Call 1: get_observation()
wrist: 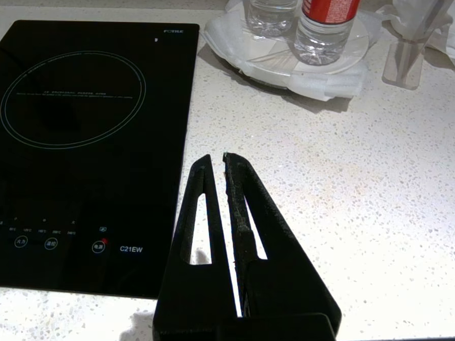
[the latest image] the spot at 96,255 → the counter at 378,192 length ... 29.5 centimeters
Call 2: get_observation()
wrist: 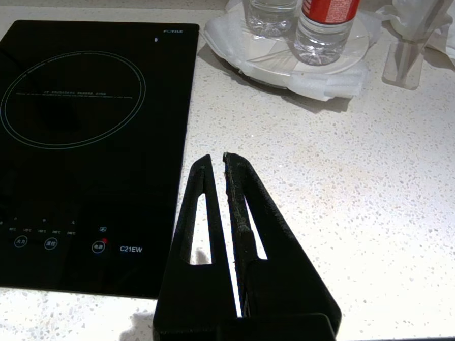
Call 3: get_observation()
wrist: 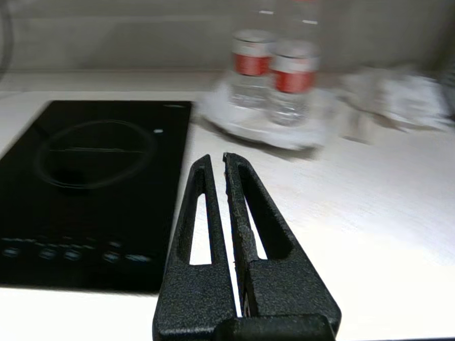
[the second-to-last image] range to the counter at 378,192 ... 36.3 centimeters
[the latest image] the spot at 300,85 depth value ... 49.7 centimeters
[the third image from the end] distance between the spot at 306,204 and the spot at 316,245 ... 4.5 centimeters
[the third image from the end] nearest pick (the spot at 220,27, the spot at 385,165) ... The spot at 385,165
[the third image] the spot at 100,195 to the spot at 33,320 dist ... 17.8 centimeters
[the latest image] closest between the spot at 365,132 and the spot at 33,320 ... The spot at 33,320
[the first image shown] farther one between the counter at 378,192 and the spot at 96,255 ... The counter at 378,192
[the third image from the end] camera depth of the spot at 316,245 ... 32.3 centimeters
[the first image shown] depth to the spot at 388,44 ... 52.2 centimeters
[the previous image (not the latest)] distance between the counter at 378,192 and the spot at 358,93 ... 12.5 centimeters
